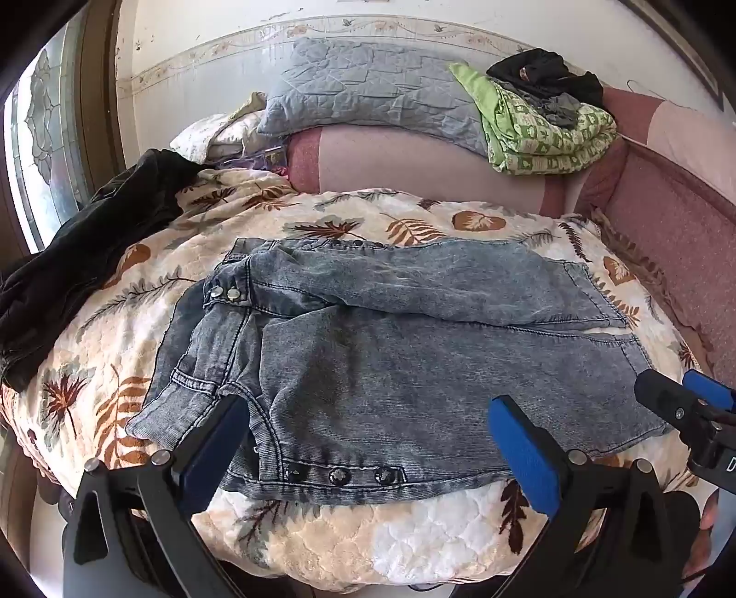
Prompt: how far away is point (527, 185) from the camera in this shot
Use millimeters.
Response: 617 mm

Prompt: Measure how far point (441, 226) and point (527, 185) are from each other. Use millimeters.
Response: 367 mm

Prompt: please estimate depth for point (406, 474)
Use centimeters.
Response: 18.0 cm

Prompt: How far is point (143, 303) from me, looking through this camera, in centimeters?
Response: 31.0 cm

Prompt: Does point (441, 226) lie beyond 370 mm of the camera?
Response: yep

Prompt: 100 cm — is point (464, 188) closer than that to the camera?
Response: yep

